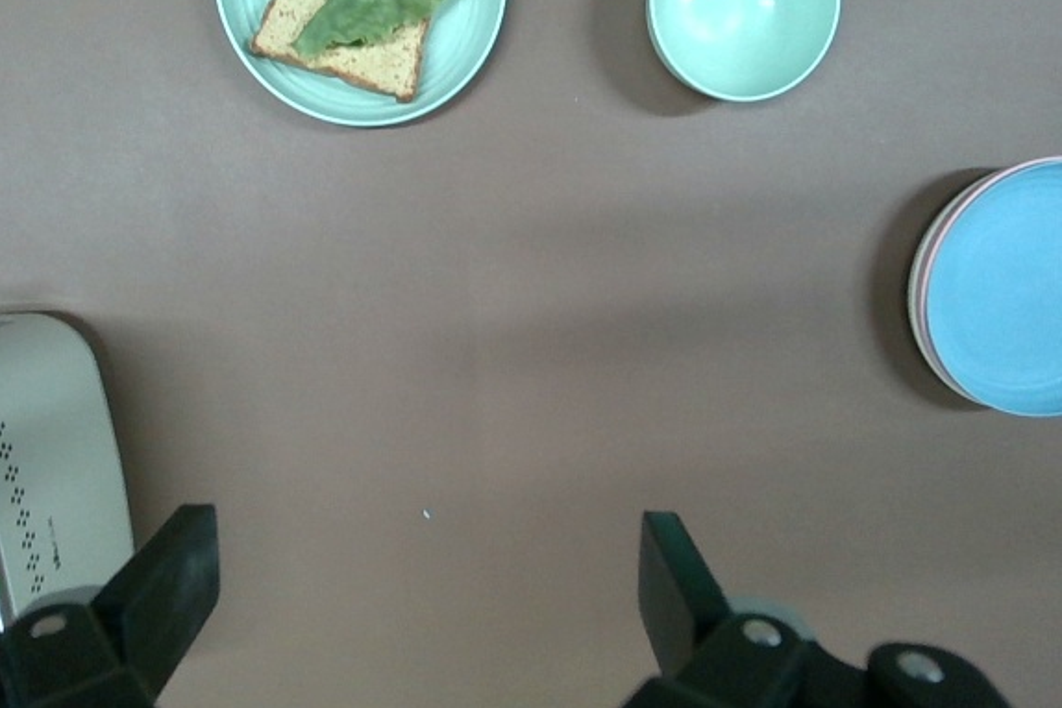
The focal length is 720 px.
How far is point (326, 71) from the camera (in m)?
0.50
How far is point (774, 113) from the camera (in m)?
0.55
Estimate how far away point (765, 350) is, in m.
0.57
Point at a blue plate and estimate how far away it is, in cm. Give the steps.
Pixel: (1007, 291)
Endpoints: (993, 176), (993, 405)
Size in the image = 405 − 176 = 229 px
True size ≈ 18.5 cm
Depth = focal length × true size / size in the image = 720 × 18.5 / 229 = 58.2 cm
